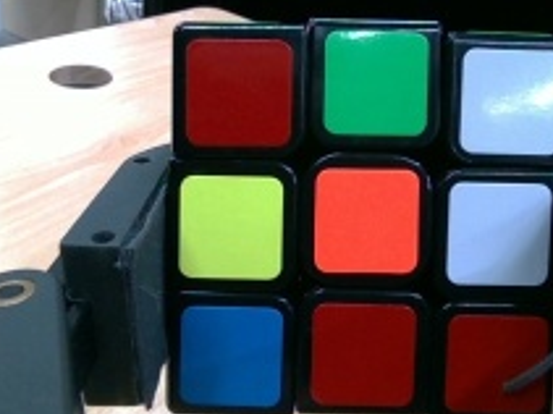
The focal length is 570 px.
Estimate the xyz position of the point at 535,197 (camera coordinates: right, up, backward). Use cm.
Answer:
(3.7, 0.1, -8.1)

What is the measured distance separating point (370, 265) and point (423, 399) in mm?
22

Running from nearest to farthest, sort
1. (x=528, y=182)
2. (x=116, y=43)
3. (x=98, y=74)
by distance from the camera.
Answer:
(x=528, y=182) → (x=98, y=74) → (x=116, y=43)

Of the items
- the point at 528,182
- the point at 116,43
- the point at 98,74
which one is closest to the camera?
the point at 528,182

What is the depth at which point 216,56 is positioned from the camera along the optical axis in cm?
8.4

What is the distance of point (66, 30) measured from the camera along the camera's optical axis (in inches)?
75.65

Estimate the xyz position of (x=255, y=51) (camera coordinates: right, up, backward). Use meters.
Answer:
(-0.003, 0.023, -0.083)

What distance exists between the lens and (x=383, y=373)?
8.8 cm

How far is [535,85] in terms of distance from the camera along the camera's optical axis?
83mm

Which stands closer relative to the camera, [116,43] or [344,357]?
[344,357]

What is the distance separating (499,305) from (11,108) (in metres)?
0.39

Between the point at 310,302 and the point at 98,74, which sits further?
the point at 98,74

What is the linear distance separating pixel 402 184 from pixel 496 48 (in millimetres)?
24

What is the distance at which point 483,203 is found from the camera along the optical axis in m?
0.08

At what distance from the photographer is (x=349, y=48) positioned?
0.08 m

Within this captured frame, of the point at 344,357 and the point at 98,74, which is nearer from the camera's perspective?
the point at 344,357

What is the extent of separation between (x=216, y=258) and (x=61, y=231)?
0.771 feet

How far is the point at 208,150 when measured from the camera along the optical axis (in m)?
0.09

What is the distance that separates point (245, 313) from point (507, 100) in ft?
0.17

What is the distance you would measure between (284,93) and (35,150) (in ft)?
1.04

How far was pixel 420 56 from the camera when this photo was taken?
0.08m

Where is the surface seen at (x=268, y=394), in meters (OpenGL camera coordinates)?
(-0.001, -0.029, -0.090)

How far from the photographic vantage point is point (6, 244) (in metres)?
0.29
